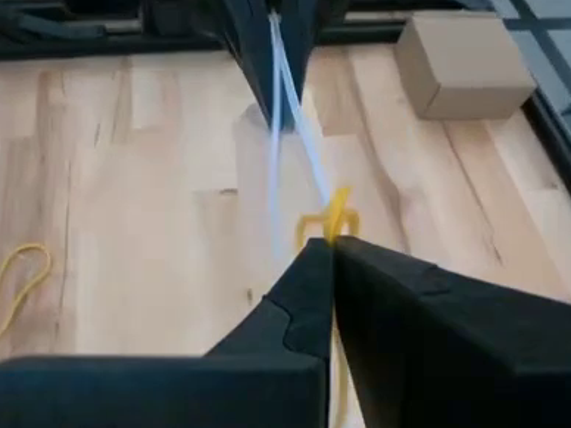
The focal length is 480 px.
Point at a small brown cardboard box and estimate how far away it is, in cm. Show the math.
Position in the image: (467, 81)
Endpoints: (398, 65), (524, 65)
Apparent size = 524 − 398 = 126 px
Actual size ≈ 12.5 cm
Depth = focal length × actual size ÷ apparent size = 480 × 12.5 ÷ 126 = 47.6 cm
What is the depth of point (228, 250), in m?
0.39
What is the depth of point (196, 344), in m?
0.34
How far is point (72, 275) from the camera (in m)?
0.36
